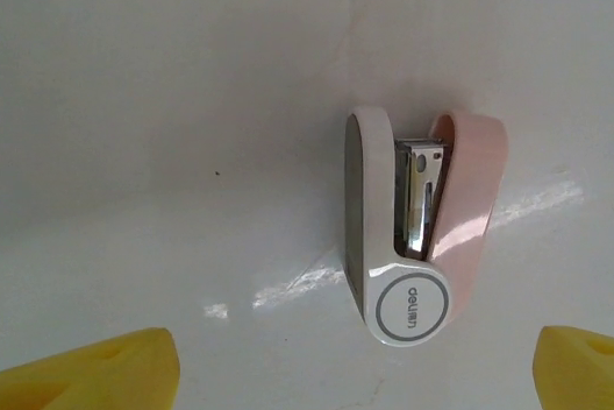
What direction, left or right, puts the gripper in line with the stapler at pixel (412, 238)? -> right
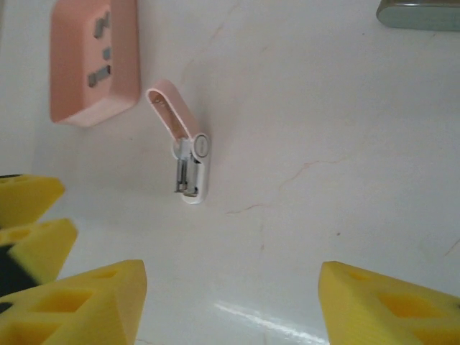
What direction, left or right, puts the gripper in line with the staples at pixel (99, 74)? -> left
